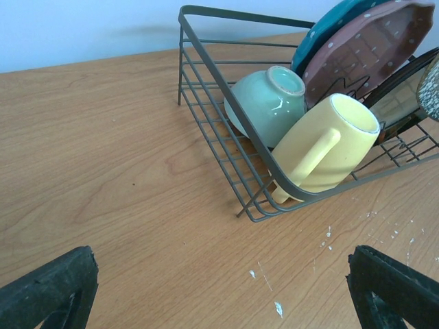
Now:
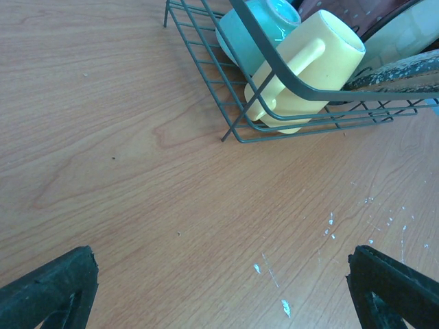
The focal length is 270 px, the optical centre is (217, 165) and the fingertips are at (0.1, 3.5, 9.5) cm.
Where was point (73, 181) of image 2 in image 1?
[103, 202]
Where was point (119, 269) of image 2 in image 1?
[135, 270]
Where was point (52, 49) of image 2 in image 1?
[90, 103]
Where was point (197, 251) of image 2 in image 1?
[199, 258]
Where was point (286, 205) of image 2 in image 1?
[283, 220]
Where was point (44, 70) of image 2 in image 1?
[84, 120]
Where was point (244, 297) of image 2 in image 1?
[239, 297]
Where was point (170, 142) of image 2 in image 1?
[179, 170]
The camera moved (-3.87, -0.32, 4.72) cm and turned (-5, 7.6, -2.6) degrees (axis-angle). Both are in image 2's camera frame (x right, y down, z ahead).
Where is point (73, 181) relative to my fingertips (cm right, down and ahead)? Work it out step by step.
Match in image 1: (103, 202)
Lens distortion: small
Corrected for the turn = (103, 202) rotated by (5, -7.6, 2.6) degrees = (58, 174)
Parallax in x = 58 - 73 = -15 px
Pixels from centre = 58 - 217 = -159 px
Depth = (focal length * move right - pixels from centre * move ahead) / parallax = (270 * (-3.87) - (-159) * 4.72) / (-15) = (-1044.9 - (-750.48)) / (-15) = -294.42 / (-15) = 19.6 cm
Right of the camera = (x - centre x) * depth / focal length = (73 - 217) * 19.6 / 270 = -10.5 cm
Down from the camera = (y - centre y) * depth / focal length = (181 - 165) * 19.6 / 270 = 1.2 cm
From the fingertips = (right, down, depth) - fingertips = (-10.5, 1.2, 19.6) - (0.1, 3.5, 9.5) = (-10.6, -2.3, 10.1) cm
If I closed now, would that point be between the fingertips? no
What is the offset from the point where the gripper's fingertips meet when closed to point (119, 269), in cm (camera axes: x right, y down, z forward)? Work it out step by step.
Match in image 1: (135, 270)
Lens distortion: small
Corrected for the turn = (135, 270) rotated by (5, -7.6, 2.6) degrees = (93, 244)
Parallax in x = 93 - 119 = -26 px
Pixels from centre = 93 - 217 = -124 px
Depth = (focal length * move right - pixels from centre * move ahead) / parallax = (270 * (-3.87) - (-124) * 4.72) / (-26) = (-1044.9 - (-585.28)) / (-26) = -459.62 / (-26) = 17.7 cm
Right of the camera = (x - centre x) * depth / focal length = (119 - 217) * 17.7 / 270 = -6.4 cm
Down from the camera = (y - centre y) * depth / focal length = (269 - 165) * 17.7 / 270 = 6.8 cm
From the fingertips = (right, down, depth) - fingertips = (-6.4, 6.8, 17.7) - (0.1, 3.5, 9.5) = (-6.5, 3.3, 8.2) cm
If I closed now, would that point be between the fingertips? no
